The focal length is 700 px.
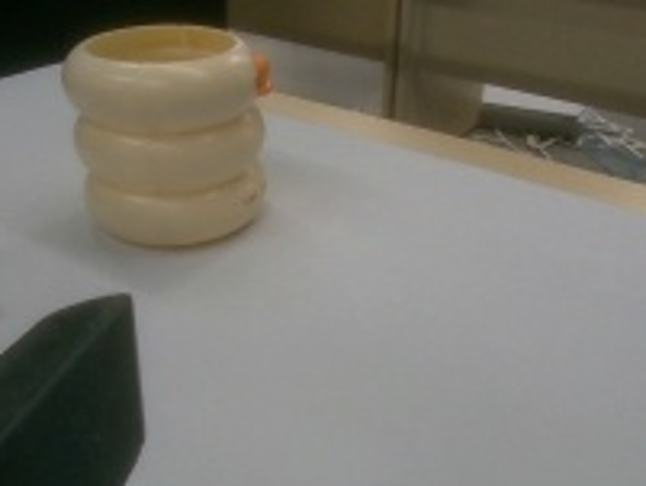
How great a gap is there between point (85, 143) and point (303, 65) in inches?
66.74

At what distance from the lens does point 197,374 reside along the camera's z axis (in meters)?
0.296

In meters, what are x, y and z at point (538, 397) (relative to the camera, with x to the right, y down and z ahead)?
(0.090, 0.065, 0.287)

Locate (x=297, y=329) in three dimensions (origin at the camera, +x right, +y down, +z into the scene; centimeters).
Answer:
(-1.2, 4.1, 32.4)

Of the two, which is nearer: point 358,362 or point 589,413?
point 589,413

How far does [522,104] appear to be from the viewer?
237.0 cm

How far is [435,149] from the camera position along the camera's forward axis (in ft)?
1.901

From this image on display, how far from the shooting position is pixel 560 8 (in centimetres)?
161.2

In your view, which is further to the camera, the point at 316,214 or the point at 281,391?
the point at 316,214

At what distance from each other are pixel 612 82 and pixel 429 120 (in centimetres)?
52.9

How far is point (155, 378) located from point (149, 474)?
0.052 m

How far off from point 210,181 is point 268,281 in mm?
60

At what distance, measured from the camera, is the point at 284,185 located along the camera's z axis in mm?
457

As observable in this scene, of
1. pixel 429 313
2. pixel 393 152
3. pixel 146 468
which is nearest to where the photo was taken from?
pixel 146 468

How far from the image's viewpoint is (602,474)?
0.820 ft

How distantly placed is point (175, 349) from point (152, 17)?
1.112 m

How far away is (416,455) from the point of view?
25.8 centimetres

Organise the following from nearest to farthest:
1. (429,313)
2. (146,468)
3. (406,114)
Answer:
(146,468), (429,313), (406,114)

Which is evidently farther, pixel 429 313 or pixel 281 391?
pixel 429 313

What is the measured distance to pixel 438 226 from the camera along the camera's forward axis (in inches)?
16.29

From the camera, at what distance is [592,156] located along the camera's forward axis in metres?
2.368

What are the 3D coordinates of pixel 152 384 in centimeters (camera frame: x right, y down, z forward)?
(-7.1, 5.9, 29.1)

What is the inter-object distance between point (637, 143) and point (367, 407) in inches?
97.67
